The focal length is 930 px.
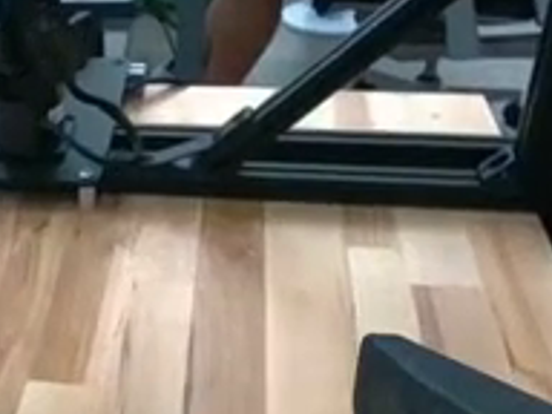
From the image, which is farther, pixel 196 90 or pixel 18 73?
pixel 196 90

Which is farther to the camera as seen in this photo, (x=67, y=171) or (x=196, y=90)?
(x=196, y=90)

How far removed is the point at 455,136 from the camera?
0.761m

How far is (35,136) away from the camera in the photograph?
679mm

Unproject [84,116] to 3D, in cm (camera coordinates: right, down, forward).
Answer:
(-15.2, -7.3, 73.3)

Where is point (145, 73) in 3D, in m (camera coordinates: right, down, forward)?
(-0.118, -0.121, 0.840)

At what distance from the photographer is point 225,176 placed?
69.5 cm

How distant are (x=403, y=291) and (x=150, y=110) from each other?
0.980 ft

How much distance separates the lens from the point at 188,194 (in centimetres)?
69.9

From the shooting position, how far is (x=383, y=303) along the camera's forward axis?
609 mm

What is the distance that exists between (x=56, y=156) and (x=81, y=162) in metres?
0.022

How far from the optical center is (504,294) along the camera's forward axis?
626 mm

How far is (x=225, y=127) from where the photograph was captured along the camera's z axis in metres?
0.683

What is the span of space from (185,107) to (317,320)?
0.297 metres

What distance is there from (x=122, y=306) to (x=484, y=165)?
0.287 m

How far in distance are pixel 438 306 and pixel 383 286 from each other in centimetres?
3.5

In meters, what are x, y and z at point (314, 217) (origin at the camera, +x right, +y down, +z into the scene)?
(0.024, 0.007, 0.689)

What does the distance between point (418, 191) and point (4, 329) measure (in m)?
0.314

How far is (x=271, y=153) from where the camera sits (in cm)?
73.1

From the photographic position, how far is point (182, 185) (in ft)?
2.274
